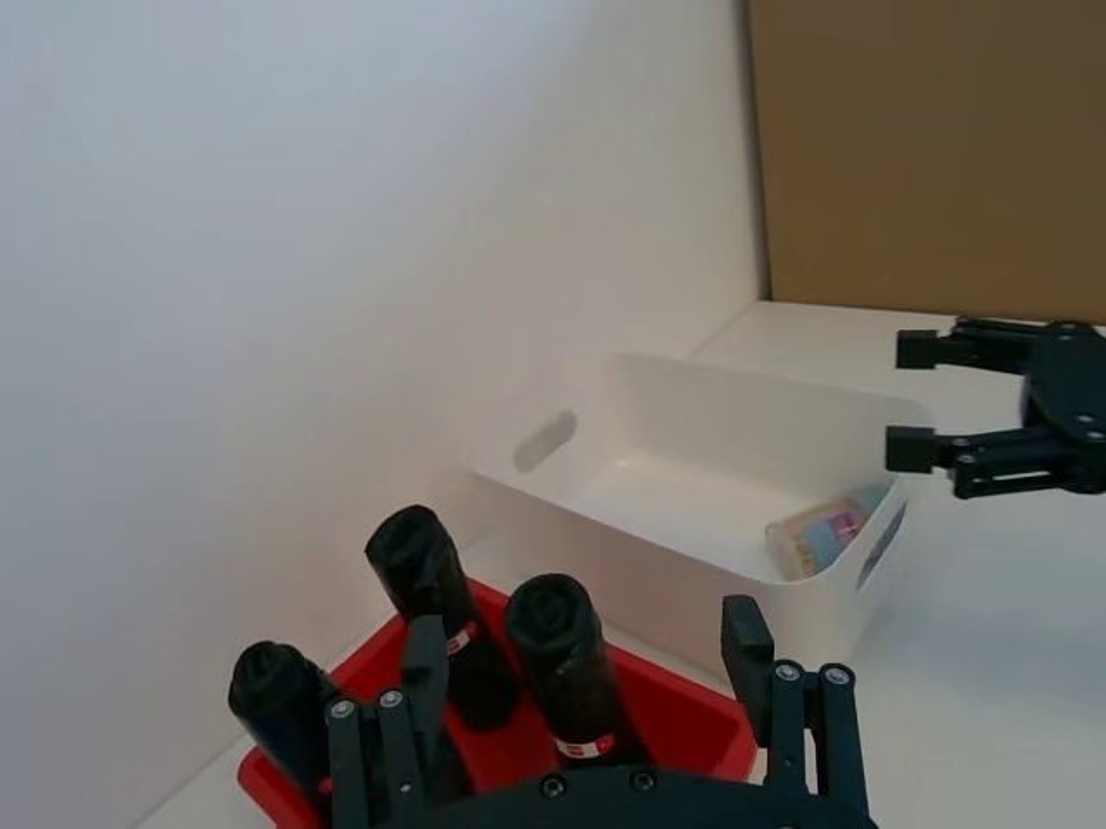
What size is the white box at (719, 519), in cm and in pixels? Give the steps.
Physical size ≈ 27.6 cm
Endpoints: (481, 478), (898, 551)
Size in the image = sqrt((898 - 481)^2 + (551 - 478)^2) = 423 px
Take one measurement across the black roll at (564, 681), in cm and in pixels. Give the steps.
Physical size ≈ 3.7 cm
Endpoints: (532, 695), (610, 662)
Size in the image = sqrt((610 - 532)^2 + (695 - 662)^2) = 85 px
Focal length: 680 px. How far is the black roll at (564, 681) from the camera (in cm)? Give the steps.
Depth = focal length * physical size / size in the image = 680 * 3.7 / 85 = 29.6 cm
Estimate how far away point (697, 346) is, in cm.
83.6
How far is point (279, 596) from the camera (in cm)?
48.7
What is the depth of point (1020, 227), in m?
0.675
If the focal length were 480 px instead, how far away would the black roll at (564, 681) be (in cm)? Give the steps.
Depth = focal length * physical size / size in the image = 480 * 3.7 / 85 = 20.9 cm
